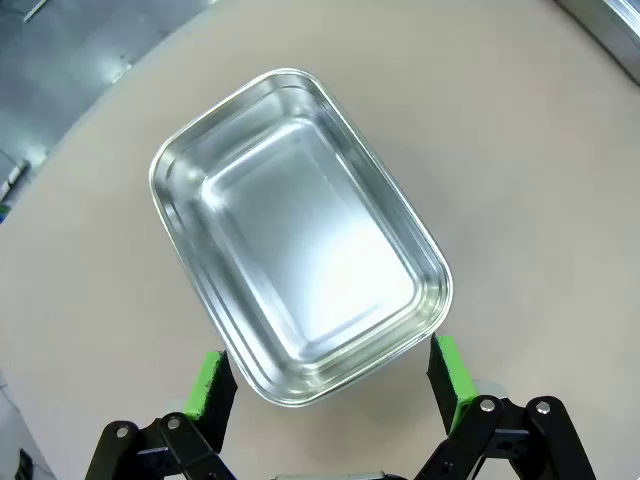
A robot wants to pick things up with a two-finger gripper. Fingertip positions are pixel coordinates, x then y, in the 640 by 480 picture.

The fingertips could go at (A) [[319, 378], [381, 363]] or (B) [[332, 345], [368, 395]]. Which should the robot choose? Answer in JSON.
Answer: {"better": "B", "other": "too_narrow"}

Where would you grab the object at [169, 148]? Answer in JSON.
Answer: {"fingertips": [[340, 201], [409, 156]]}

